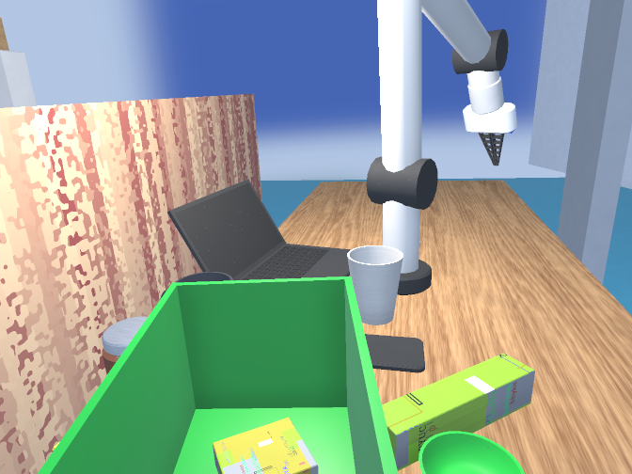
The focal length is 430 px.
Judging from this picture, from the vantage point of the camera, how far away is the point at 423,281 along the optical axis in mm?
808

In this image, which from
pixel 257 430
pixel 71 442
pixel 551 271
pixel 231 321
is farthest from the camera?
pixel 551 271

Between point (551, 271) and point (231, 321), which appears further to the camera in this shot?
point (551, 271)

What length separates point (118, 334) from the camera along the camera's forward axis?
1.574 ft

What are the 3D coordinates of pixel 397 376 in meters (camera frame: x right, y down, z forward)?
(0.106, 0.184, 0.583)

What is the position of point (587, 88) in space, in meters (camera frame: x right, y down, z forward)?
(0.937, -0.515, 1.596)

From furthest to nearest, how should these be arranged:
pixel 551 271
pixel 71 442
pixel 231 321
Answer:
pixel 551 271 → pixel 231 321 → pixel 71 442

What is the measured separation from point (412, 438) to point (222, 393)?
0.728 ft

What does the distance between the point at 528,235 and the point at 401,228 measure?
47.0 centimetres

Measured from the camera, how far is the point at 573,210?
5.560 ft

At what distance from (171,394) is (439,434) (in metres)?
0.277

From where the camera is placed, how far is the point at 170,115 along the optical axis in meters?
1.161

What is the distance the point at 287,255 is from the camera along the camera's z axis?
3.244 feet

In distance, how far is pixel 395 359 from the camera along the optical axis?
23.82 inches

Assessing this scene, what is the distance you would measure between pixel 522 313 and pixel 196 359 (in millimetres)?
529

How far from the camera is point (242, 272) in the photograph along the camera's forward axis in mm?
887

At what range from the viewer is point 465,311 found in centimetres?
74.5

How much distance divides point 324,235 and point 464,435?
0.743 meters

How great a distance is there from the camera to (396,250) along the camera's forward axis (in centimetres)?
71.9

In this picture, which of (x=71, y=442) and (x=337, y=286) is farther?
(x=337, y=286)

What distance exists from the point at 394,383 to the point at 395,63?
478mm

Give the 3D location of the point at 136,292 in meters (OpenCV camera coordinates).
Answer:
(-0.441, 0.138, 1.029)
